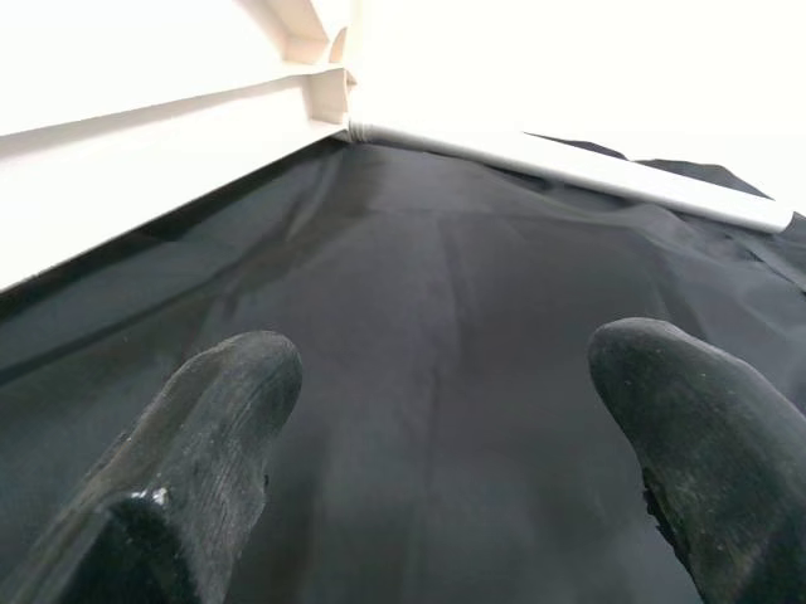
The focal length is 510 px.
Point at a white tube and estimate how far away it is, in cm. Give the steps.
Position in the image: (524, 154)
Endpoints: (366, 120), (791, 215)
Span in pixels = √((791 − 366)² + (215 − 120)²) = 435 px
Real span ≈ 38.0 cm
Distance from the camera = focal length × real span ÷ span in pixels = 510 × 38.0 ÷ 435 = 44.6 cm
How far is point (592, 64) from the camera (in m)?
0.540
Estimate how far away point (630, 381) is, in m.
0.088
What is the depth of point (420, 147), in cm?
45.4
